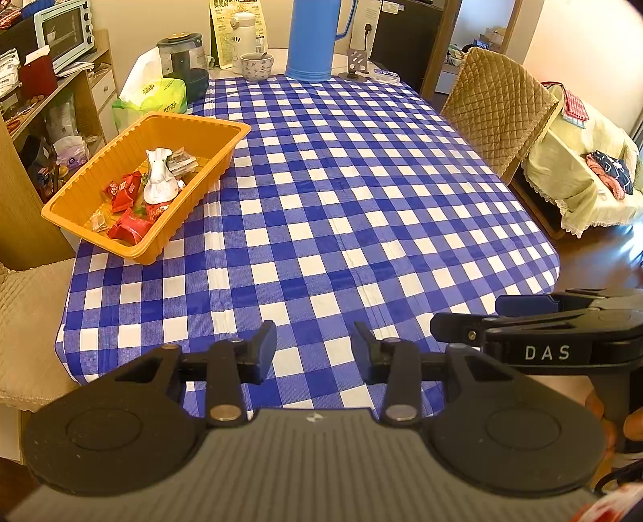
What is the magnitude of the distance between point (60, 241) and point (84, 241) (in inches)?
25.47

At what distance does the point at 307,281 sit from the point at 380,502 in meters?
0.307

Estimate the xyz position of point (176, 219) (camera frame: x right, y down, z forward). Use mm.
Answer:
(-170, -43, 342)

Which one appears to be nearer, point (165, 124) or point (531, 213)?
point (165, 124)

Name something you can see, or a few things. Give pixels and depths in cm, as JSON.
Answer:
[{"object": "cup", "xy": [256, 66], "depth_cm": 64.4}, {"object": "dark kettle", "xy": [183, 60], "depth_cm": 49.2}, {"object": "white packet", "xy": [159, 183], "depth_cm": 37.0}, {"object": "tissue pack", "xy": [160, 96], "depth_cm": 46.9}, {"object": "blue-and-white checked table", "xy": [361, 209], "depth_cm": 42.1}, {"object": "blue thermos jug", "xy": [317, 36], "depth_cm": 62.5}]

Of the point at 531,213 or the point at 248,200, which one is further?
the point at 531,213

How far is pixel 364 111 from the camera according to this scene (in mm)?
631

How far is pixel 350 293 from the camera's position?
338mm

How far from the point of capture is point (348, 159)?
1.627ft

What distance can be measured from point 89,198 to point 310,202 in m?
0.338

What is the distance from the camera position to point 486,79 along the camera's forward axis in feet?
2.800

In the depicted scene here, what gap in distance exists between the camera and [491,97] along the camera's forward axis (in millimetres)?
862

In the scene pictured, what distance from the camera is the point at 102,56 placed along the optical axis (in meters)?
0.912

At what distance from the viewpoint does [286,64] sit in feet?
2.622

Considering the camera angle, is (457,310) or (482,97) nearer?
(457,310)

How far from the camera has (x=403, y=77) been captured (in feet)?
3.786

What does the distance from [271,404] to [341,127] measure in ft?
1.693

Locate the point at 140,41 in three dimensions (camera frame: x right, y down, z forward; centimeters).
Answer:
(-82.9, -101.6, 97.3)
